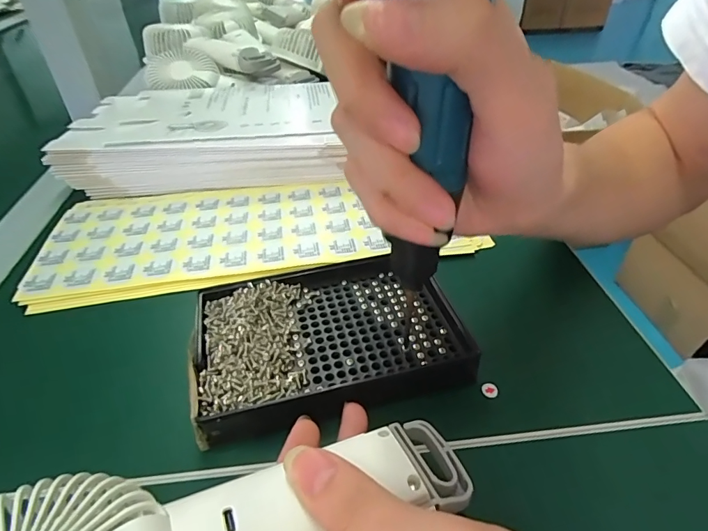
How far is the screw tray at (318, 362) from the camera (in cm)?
24.5
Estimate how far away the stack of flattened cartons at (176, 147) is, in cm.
44.1
